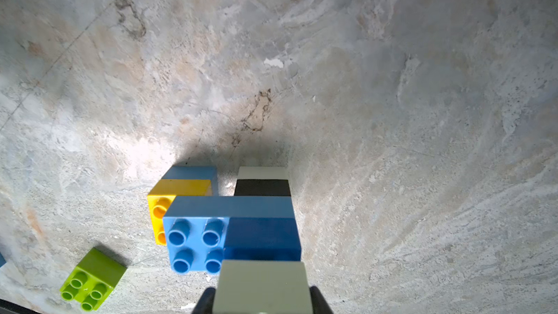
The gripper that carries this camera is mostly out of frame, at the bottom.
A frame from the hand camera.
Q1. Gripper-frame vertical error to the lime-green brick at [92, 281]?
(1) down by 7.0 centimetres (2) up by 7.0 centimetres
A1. 1

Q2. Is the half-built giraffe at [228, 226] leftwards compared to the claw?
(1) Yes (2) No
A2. 1

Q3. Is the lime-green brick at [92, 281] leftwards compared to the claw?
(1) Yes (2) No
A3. 1

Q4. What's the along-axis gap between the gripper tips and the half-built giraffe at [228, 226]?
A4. 1.9 centimetres

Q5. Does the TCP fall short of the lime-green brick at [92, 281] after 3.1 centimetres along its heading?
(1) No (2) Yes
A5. 2

